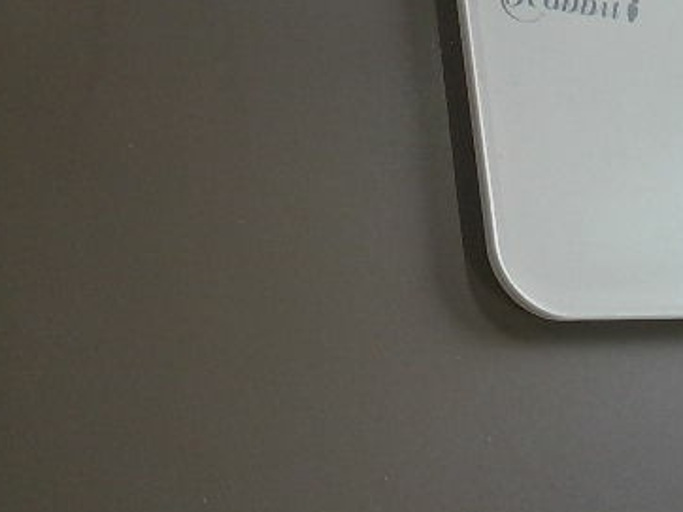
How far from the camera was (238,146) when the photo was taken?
371 mm

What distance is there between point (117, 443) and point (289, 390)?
0.065m

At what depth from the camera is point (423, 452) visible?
0.355 meters

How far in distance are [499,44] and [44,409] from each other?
0.867 ft

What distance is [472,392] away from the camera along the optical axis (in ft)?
1.212

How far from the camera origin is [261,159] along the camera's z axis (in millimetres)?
372

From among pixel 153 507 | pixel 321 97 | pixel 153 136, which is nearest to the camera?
pixel 153 507

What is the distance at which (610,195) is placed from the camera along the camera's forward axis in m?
0.422

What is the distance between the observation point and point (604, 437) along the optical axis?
383mm

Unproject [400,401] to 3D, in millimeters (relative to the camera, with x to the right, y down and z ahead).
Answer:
(24, 59, 359)

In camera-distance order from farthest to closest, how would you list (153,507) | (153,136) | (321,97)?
(321,97) > (153,136) > (153,507)

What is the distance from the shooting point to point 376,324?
0.365 metres

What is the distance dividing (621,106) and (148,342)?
0.265 m

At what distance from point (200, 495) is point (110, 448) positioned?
3.6cm

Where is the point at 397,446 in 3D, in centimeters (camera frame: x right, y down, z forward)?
(2.2, 7.6, 35.2)

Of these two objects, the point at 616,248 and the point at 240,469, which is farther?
the point at 616,248

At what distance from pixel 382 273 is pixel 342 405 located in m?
0.059

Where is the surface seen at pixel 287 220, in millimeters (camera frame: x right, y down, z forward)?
(-22, -15, 367)

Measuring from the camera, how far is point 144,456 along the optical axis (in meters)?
0.323

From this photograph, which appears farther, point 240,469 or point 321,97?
point 321,97

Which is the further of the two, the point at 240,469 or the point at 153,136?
the point at 153,136

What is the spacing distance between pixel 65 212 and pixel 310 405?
0.386 feet

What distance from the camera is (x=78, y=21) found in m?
0.366
